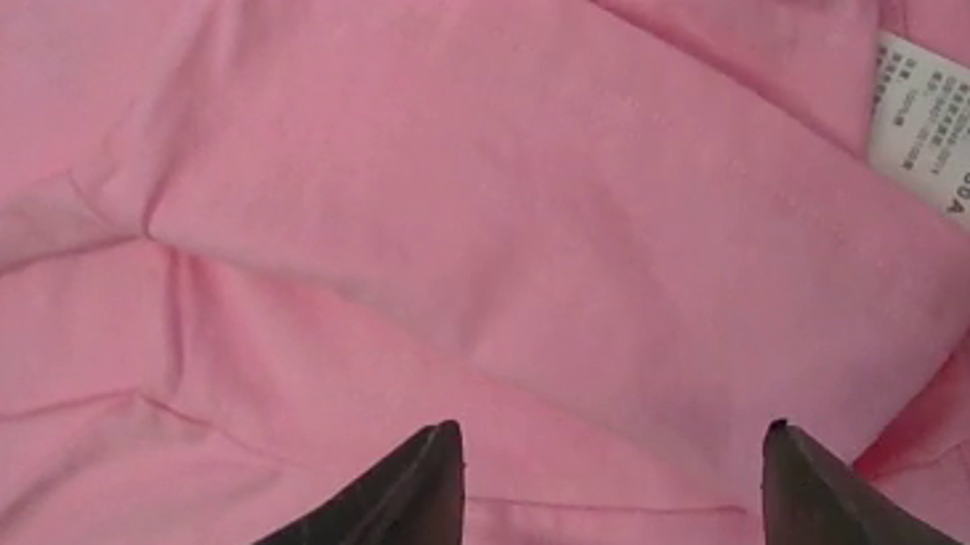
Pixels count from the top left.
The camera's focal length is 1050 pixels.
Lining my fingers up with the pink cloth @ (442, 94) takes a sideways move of 0.040 meters to the left.
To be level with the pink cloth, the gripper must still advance 0.115 meters.
